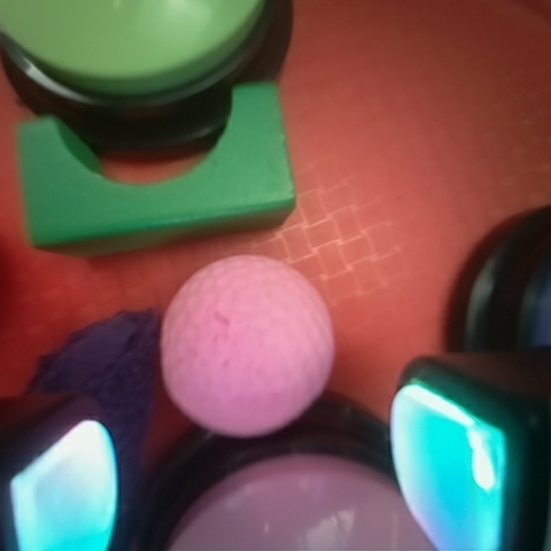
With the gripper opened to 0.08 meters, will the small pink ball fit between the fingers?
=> yes
